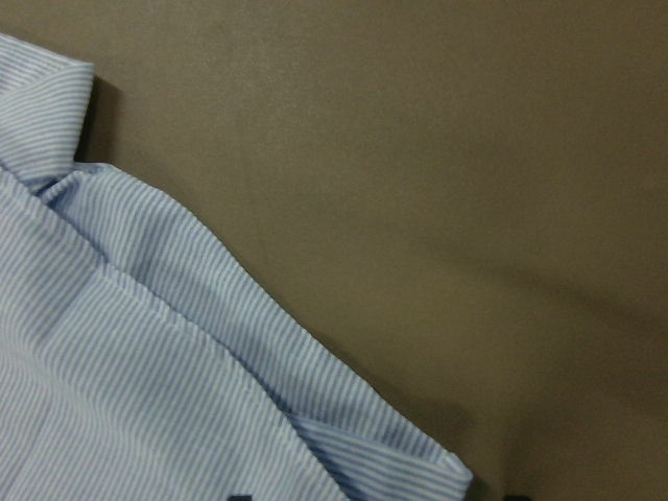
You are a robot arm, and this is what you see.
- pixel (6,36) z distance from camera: 21.5 centimeters.
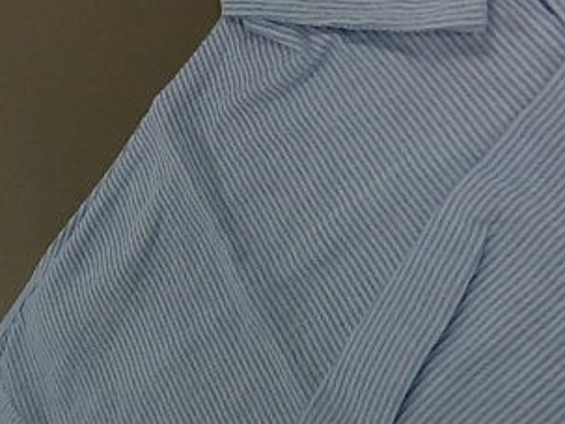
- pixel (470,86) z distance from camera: 29.4 centimeters.
